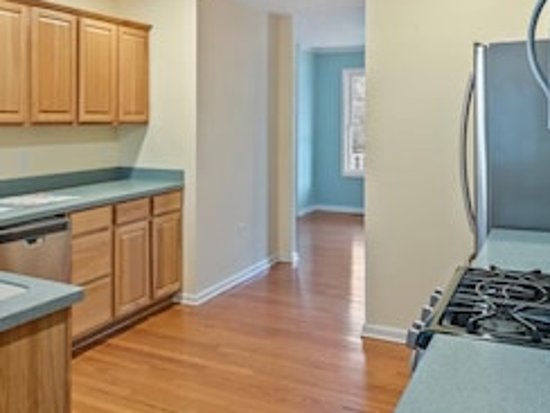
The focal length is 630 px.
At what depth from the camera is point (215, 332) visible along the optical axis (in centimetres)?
426

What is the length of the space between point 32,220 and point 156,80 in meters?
1.82

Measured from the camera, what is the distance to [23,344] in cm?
163

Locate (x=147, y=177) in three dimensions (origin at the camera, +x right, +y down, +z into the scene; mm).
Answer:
(-996, -228, 4798)

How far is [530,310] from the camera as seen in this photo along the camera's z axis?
5.76ft

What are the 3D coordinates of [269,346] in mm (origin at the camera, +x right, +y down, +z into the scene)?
(-73, 838, 4084)

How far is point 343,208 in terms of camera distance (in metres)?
9.96

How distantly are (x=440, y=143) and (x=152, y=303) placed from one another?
2.15 m

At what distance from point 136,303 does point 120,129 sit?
4.63ft

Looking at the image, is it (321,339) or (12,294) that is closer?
(12,294)

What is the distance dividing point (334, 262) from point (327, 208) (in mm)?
3579

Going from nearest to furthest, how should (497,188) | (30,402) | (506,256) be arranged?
(30,402), (506,256), (497,188)

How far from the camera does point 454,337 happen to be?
60.6 inches

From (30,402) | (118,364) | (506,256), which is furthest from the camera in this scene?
(118,364)

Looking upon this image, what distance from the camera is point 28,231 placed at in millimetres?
3192

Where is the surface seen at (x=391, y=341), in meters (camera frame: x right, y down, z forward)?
(0.66, 0.80, 4.22)

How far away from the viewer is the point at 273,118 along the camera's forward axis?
244 inches

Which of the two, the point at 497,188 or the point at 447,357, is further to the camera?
the point at 497,188

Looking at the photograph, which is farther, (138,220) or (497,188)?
(138,220)

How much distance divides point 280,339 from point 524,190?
1.89m

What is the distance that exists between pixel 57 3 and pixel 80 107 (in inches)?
30.6

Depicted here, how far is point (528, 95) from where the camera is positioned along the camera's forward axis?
2858mm

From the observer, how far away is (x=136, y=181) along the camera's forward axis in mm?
4731
